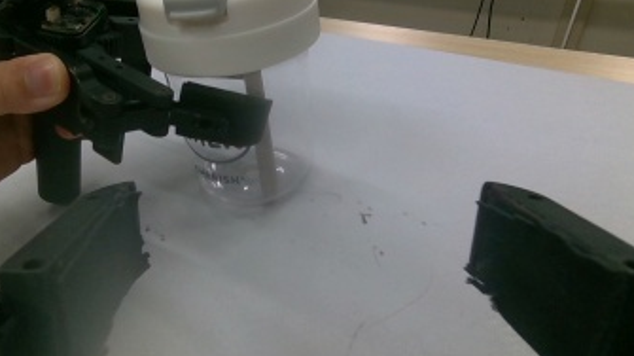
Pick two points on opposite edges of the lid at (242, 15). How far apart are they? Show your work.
True size ≈ 7.4 cm
Endpoints: (143, 32), (316, 3)
Size in pixels = √((316 - 143)² + (32 - 3)²) = 175 px
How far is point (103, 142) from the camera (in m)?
0.16
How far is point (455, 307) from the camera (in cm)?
16.9
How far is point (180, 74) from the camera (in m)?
0.17
